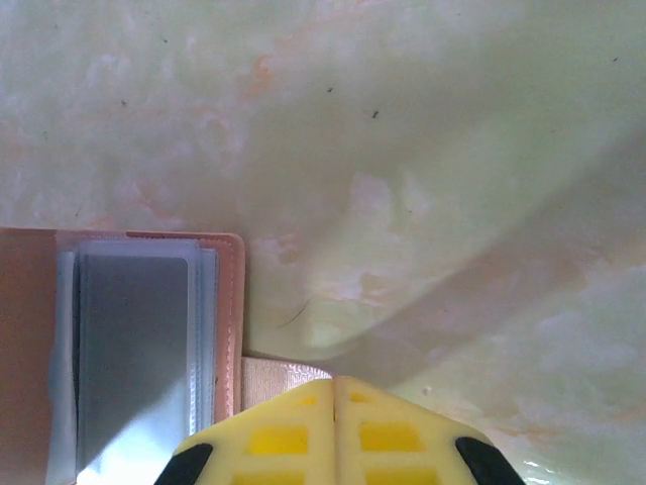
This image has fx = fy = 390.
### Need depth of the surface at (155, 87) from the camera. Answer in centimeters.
15.0 centimeters

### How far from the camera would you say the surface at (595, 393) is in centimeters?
9.2 centimeters

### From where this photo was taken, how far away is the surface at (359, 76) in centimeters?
11.5 centimeters

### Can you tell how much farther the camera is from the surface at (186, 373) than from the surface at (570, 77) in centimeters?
2.8 centimeters

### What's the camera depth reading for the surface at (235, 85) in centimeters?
13.4 centimeters

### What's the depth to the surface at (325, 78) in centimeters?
12.0 centimeters

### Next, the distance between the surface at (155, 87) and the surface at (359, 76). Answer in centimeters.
8.3 centimeters

